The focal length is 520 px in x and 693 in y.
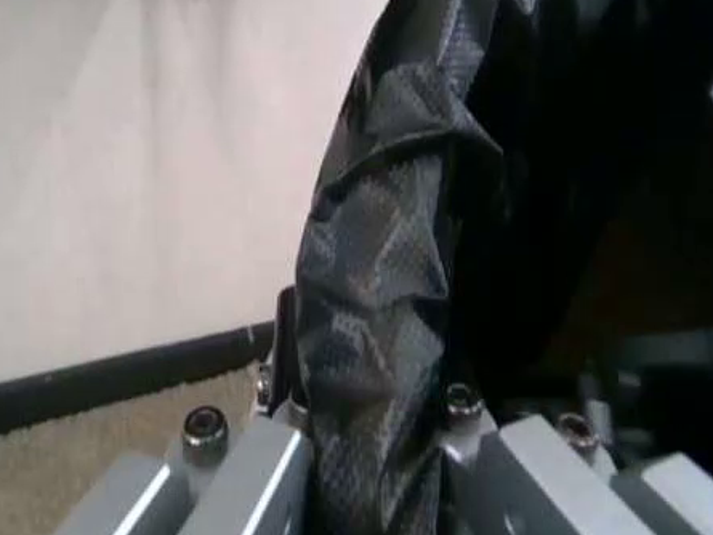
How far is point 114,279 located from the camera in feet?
1.662

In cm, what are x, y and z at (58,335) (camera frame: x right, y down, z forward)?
(-30.5, 5.2, 50.1)

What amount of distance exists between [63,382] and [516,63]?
548 mm

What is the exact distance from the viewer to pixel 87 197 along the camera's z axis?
0.447 meters

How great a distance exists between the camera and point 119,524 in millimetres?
69

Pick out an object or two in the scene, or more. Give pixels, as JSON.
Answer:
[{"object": "garbage bag", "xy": [383, 303]}]

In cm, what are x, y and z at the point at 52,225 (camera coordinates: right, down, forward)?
(-27.3, -2.9, 43.9)

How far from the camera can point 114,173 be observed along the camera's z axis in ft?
1.479

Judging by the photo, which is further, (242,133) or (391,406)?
(242,133)

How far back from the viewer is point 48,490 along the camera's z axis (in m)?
0.495

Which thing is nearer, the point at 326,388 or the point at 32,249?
the point at 326,388

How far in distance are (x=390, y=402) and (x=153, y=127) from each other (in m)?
0.422

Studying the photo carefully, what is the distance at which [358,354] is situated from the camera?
0.095m

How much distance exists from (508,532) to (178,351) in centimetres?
57.6

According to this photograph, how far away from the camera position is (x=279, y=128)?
53.5 cm

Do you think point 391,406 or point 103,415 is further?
point 103,415

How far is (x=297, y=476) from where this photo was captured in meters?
0.086
